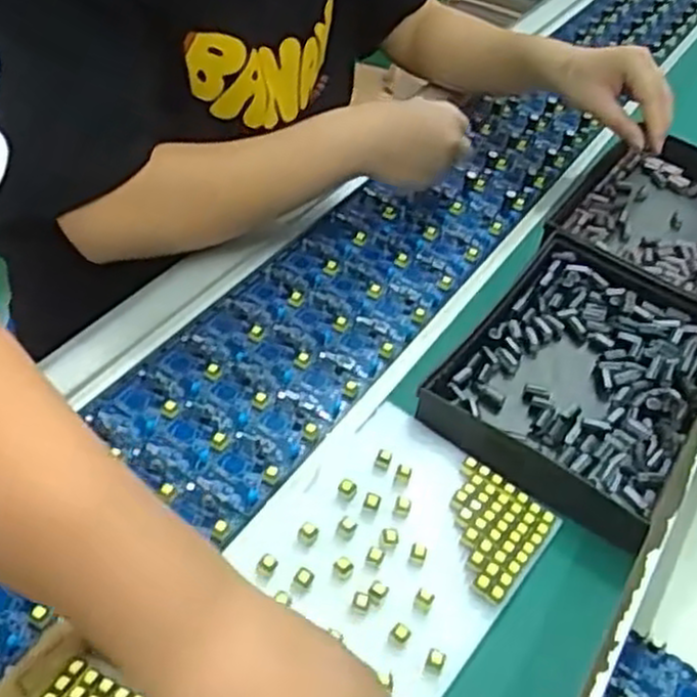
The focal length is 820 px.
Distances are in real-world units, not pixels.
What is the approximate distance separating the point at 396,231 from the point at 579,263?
0.16 m

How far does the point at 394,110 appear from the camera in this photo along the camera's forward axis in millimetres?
638

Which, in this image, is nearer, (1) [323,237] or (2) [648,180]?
(1) [323,237]

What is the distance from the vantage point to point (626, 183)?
763 mm

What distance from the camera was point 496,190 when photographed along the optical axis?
0.76 meters

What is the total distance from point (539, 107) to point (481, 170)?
5.50 inches

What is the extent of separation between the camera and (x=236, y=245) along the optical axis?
65.7 cm

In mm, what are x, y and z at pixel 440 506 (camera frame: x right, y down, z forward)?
(55, 95, 496)

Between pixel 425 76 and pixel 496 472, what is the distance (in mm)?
489

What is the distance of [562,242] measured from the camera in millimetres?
665

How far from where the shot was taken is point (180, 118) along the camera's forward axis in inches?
27.63

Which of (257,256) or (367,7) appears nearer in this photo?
(257,256)

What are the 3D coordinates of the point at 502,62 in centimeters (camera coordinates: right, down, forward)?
(14.5, -27.0, 77.1)

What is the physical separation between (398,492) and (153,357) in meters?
0.21

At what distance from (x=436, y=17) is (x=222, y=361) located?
0.45 m

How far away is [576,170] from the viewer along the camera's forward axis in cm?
78.7

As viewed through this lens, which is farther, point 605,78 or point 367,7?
point 367,7

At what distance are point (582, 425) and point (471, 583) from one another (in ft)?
0.50

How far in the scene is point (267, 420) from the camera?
55.8 centimetres

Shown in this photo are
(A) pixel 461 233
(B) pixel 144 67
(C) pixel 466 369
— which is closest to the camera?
(C) pixel 466 369

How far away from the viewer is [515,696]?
17.17 inches

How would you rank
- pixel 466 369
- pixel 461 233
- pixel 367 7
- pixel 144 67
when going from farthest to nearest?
pixel 367 7 > pixel 461 233 > pixel 144 67 > pixel 466 369

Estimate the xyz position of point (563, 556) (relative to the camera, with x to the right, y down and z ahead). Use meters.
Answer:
(0.130, 0.125, 0.497)
